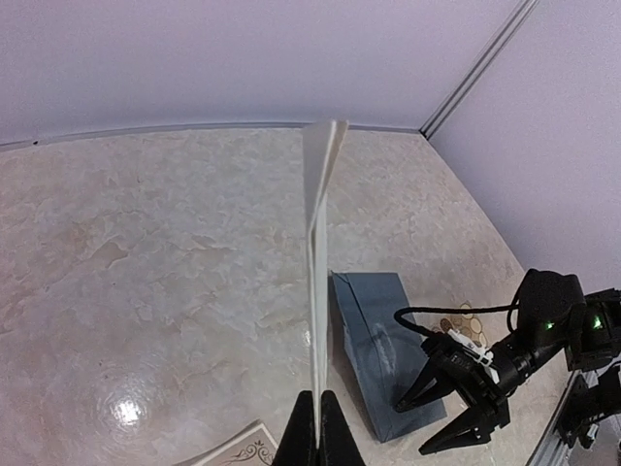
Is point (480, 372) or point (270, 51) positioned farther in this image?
point (270, 51)

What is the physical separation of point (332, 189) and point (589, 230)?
61.7 cm

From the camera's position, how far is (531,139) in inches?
27.42

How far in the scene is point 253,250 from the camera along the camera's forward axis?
1.352ft

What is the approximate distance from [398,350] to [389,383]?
47 millimetres

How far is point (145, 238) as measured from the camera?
1.165ft

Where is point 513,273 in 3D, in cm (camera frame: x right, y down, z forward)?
(44.5, 8.7, 66.1)

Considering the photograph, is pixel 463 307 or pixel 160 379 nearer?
pixel 160 379

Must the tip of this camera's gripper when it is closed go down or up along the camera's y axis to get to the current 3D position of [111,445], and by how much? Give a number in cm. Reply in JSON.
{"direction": "down", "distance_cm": 13.2}

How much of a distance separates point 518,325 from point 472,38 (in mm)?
672

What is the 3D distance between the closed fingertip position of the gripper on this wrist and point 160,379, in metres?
0.247

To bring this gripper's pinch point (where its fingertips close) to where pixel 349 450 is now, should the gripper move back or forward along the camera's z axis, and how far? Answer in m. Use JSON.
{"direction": "back", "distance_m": 0.031}

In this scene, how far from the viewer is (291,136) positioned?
0.589m

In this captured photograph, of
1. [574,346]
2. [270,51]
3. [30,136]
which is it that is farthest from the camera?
[270,51]

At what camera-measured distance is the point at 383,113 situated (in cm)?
76.1

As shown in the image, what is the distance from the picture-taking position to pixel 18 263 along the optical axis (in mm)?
265

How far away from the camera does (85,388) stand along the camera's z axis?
0.239m

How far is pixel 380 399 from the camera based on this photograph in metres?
0.355

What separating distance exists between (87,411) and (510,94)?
3.229 ft

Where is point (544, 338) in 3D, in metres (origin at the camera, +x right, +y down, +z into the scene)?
(0.226, 0.101, 0.268)

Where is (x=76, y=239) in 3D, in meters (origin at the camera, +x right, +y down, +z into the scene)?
(-0.256, 0.006, 0.314)

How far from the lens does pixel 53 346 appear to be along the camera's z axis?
0.244 metres

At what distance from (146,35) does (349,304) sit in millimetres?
430

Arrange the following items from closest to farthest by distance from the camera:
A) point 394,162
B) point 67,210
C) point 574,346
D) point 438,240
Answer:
point 574,346 < point 67,210 < point 438,240 < point 394,162

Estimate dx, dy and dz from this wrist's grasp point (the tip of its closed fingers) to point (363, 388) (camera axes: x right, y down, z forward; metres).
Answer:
(0.056, 0.121, 0.258)

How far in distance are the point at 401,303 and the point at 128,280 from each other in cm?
34.2
